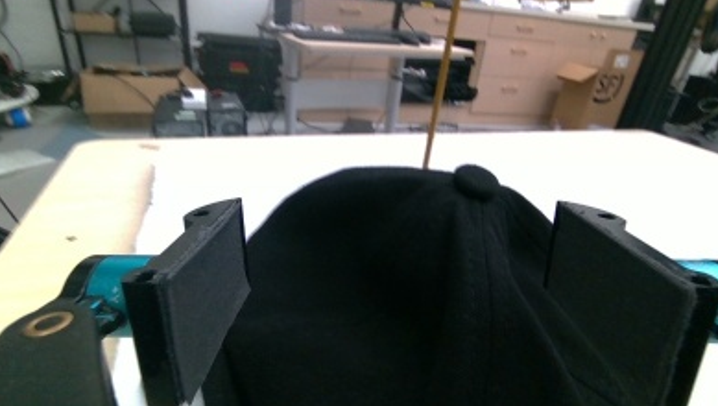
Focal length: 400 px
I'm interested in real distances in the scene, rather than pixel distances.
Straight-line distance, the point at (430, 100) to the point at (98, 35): 2.30 m.
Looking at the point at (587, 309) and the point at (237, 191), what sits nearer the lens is the point at (587, 309).
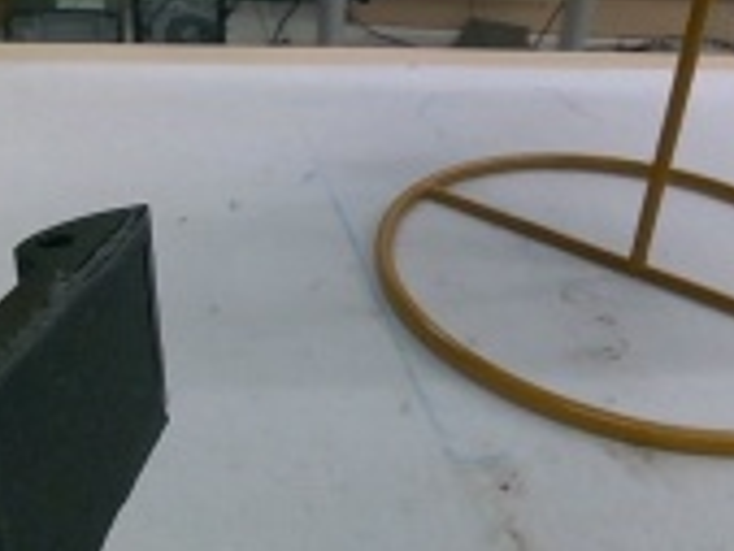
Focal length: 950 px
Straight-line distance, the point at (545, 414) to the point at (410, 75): 0.23 m.
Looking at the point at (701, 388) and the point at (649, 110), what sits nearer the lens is the point at (701, 388).
